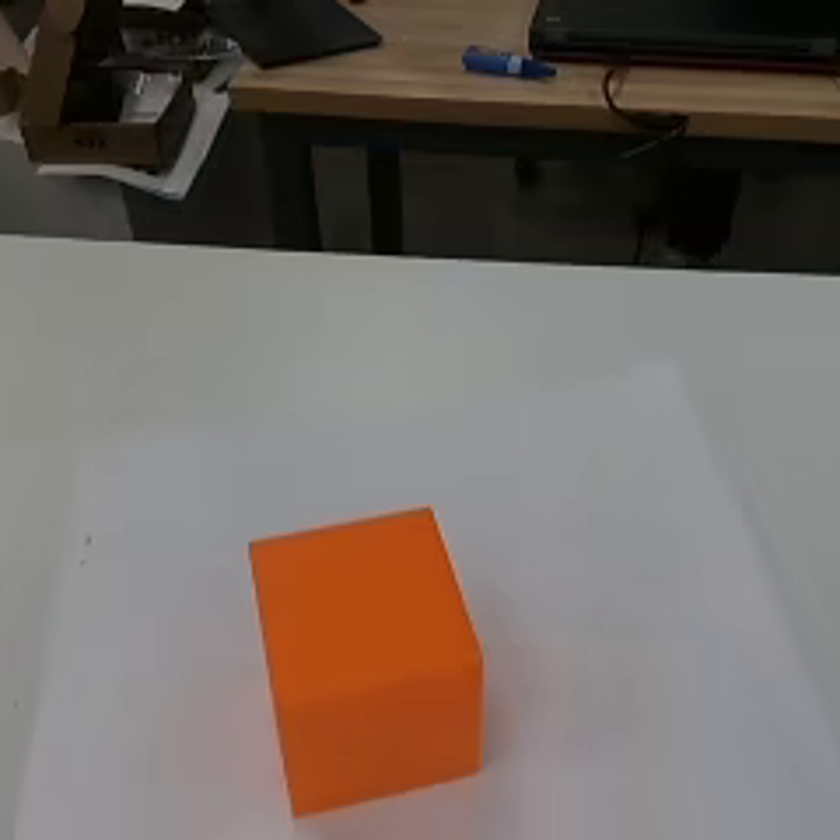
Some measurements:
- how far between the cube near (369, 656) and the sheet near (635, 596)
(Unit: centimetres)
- About 17.4 cm, straight-line.
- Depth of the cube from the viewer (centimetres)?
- Maybe 41.9 cm.
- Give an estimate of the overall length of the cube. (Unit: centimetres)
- close to 11.8 cm
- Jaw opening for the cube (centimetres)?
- Something like 8.2 cm.
